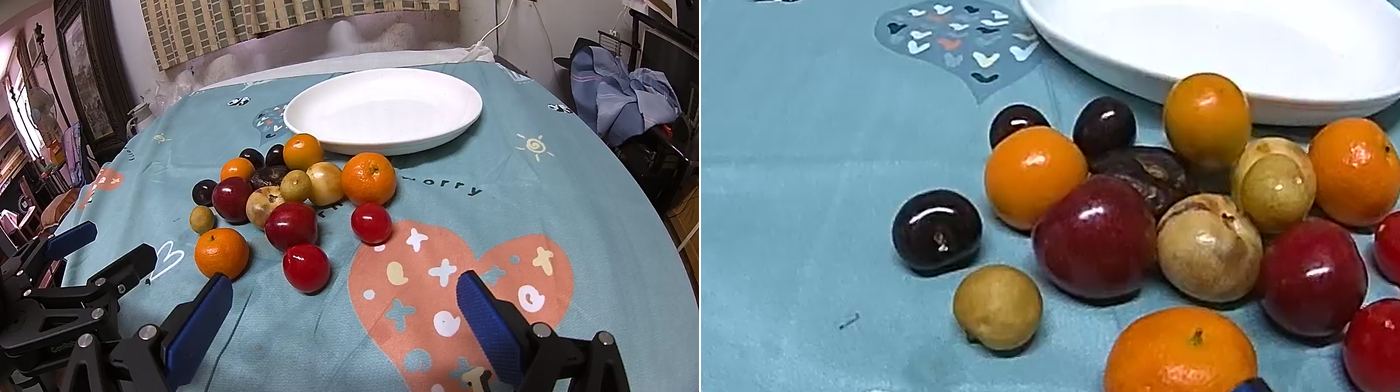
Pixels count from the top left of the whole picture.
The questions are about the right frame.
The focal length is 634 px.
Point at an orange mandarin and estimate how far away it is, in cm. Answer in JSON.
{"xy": [1179, 379], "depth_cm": 15.3}
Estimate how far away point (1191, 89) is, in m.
0.236
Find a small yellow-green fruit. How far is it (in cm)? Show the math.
Location: (999, 309)
Edge pixels: (958, 285), (1039, 330)
Span in pixels = √((1039 - 958)² + (330 - 285)²) = 93 px
Actual span ≈ 2.9 cm
Depth = focal length × actual span / span in pixels = 634 × 2.9 / 93 = 19.8 cm
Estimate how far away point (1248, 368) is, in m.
0.156
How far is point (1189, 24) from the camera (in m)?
0.378
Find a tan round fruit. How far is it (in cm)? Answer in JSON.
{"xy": [1210, 247], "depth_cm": 19.3}
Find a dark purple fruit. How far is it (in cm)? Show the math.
Location: (937, 232)
Edge pixels: (892, 243), (981, 220)
Span in pixels = √((981 - 892)² + (243 - 220)²) = 92 px
Actual span ≈ 3.2 cm
Depth = focal length × actual span / span in pixels = 634 × 3.2 / 92 = 22.1 cm
